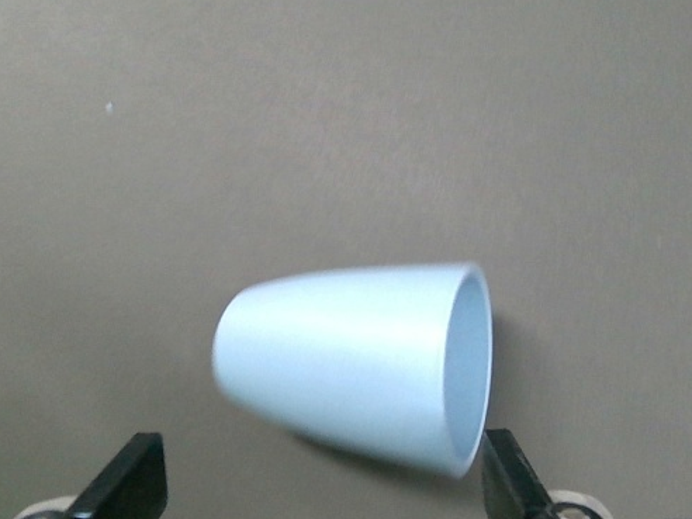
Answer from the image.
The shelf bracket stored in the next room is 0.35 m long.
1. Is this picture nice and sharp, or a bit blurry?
It's a bit blurry, with soft edges throughout.
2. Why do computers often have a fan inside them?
A fan moves air over the hot parts to keep them from overheating.
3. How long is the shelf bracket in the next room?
0.35 m
4. Estimate how far from the lens point (x=664, y=372) is. Use m.
0.219 m
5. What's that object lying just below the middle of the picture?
A pale blue cup on its side
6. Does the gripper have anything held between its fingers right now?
No, its fingers are open and nothing is held between them.
